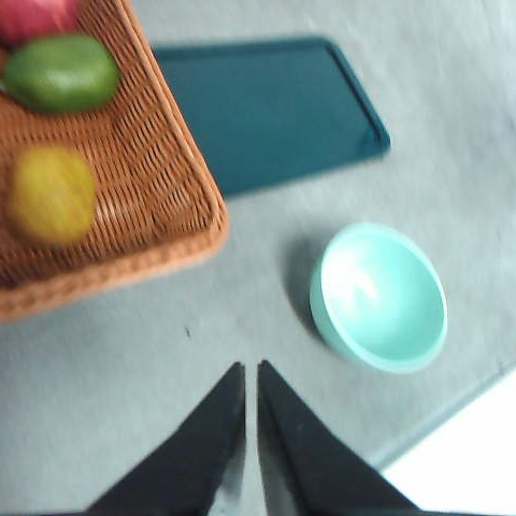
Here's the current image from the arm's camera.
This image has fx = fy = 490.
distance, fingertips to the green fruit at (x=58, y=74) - 12.0 inches
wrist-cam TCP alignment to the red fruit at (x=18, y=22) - left by 6.6 inches, up by 4.2 inches
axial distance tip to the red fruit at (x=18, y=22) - 11.0 inches
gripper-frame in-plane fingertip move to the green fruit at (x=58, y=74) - left by 5.4 inches, up by 2.8 inches
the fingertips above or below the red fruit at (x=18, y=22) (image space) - below
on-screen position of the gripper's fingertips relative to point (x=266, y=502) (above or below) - above
